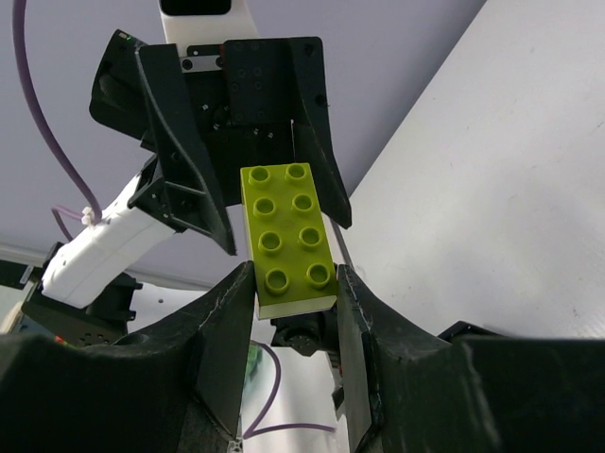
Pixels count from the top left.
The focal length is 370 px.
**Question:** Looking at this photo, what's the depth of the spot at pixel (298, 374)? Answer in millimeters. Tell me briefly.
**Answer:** That's 739 millimeters.

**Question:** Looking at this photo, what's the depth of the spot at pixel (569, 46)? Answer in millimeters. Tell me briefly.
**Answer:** That's 414 millimeters.

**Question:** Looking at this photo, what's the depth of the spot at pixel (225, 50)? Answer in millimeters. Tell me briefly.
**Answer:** That's 216 millimeters.

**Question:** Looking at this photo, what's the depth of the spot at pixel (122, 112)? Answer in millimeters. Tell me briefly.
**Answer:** That's 282 millimeters.

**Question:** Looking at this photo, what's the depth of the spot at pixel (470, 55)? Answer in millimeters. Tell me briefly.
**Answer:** That's 558 millimeters.

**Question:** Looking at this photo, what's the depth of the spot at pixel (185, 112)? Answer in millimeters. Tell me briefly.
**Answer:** That's 195 millimeters.

